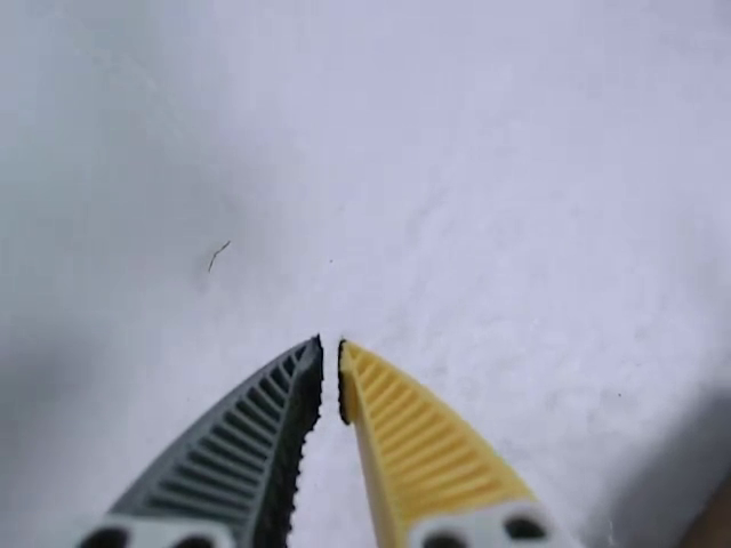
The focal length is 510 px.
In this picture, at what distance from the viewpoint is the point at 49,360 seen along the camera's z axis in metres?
0.196

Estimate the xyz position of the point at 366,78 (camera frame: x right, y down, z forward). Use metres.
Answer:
(-0.003, -0.092, 0.245)

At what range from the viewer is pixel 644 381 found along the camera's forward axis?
22.8 centimetres

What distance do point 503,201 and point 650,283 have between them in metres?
0.078

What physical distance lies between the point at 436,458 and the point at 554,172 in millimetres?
190

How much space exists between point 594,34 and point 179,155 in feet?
0.719

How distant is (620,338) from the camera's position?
0.231 m

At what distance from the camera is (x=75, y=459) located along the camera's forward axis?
0.619 ft

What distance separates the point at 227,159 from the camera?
22.7 cm

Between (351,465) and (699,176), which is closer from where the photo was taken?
(351,465)

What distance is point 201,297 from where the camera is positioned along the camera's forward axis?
0.211 m

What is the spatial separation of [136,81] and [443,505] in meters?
0.225

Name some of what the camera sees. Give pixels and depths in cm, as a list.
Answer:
- white table [481, 171]: 24.3 cm

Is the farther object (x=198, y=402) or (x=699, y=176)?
(x=699, y=176)

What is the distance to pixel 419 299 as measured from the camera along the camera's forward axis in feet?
0.735

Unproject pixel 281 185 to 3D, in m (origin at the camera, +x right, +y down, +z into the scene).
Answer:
(-0.040, -0.038, 0.227)

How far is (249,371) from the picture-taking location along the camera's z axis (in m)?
0.205

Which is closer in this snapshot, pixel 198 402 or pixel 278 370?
pixel 278 370
